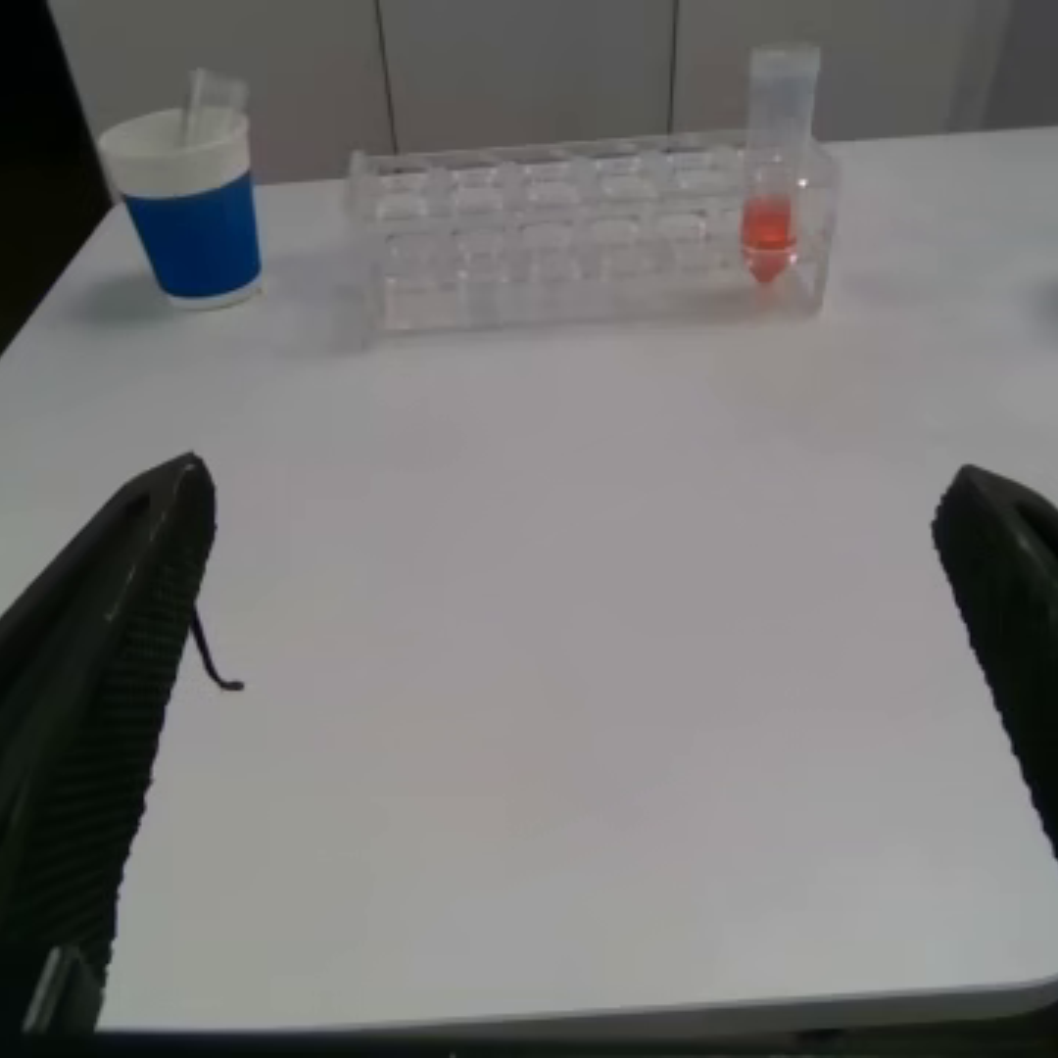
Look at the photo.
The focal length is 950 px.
Query: Jaw opening for the blue-and-white paper cup? A rough figure will do.
Result: Around 6 centimeters
Query: How far away from the viewer does the blue-and-white paper cup sit? A rough figure will do.
Result: Around 49 centimeters
Query: Length of the blue-and-white paper cup? A rough figure will do.
Result: Around 11 centimeters
